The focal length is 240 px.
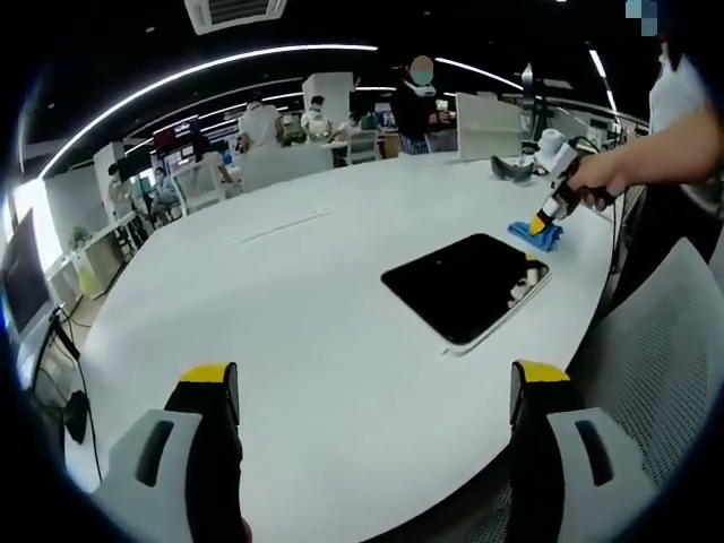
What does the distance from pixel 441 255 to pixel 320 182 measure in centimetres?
78.6

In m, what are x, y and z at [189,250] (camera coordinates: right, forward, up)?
(-0.584, 0.607, 0.062)

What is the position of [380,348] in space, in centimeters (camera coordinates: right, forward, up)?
(1.0, 25.7, -8.8)

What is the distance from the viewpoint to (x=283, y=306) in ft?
1.11

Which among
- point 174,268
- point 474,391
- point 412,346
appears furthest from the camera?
point 174,268

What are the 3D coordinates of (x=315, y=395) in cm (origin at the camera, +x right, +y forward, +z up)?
(-5.7, 21.4, -12.7)

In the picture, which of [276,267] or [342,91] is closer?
[276,267]

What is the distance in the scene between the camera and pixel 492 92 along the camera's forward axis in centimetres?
356.3

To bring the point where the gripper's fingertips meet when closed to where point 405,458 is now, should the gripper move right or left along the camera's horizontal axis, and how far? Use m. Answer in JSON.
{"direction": "right", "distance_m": 0.031}

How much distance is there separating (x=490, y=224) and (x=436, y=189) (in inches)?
11.73

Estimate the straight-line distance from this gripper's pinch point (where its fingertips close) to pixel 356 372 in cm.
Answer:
12.4

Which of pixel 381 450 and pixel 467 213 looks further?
pixel 467 213

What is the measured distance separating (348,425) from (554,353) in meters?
0.23

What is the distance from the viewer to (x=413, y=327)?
10.89 inches

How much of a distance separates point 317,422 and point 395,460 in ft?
0.27

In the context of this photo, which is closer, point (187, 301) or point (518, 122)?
point (187, 301)

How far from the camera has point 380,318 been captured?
296 millimetres

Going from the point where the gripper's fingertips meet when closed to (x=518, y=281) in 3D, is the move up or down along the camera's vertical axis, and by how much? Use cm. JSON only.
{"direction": "up", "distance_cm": 3.4}

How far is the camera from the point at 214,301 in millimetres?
365

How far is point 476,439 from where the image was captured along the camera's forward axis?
0.502 feet

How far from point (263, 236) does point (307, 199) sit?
27.6cm

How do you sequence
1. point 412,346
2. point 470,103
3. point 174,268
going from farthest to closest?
point 470,103 > point 174,268 > point 412,346

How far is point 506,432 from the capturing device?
0.491 feet

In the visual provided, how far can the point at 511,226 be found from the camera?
434 mm

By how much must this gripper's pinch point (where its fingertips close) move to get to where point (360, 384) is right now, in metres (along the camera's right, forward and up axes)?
(-0.008, 0.097, -0.064)

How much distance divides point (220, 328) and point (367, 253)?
28.4 cm

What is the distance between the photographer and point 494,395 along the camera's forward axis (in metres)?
0.18
